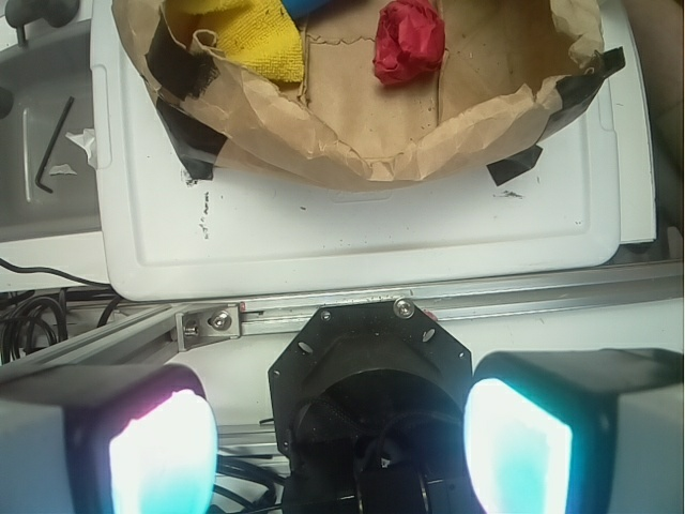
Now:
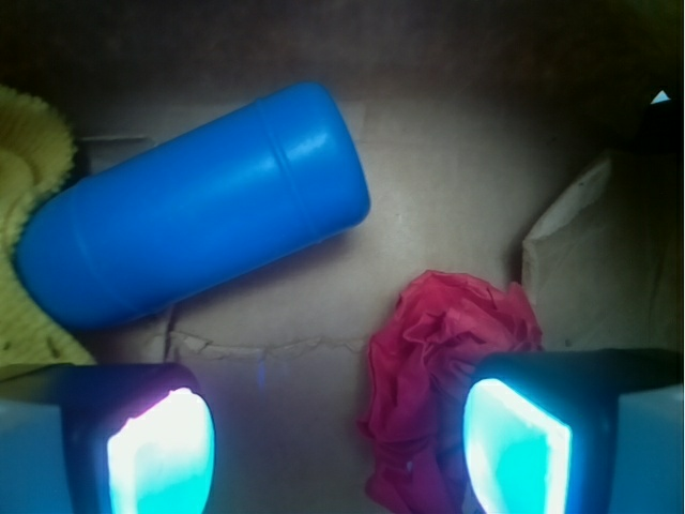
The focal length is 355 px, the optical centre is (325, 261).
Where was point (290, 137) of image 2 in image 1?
out of view
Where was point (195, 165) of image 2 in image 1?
out of view
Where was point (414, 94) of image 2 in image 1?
out of view
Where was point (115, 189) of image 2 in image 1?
out of view
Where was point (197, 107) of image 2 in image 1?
out of view
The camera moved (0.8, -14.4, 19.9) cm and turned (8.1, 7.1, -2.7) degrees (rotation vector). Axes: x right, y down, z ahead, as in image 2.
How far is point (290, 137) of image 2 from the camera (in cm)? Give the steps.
In image 1: out of view, so can't triangulate
Estimated depth ≈ 7.6 cm
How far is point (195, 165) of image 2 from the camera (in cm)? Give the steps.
In image 1: out of view, so can't triangulate
Estimated depth ≈ 7.7 cm
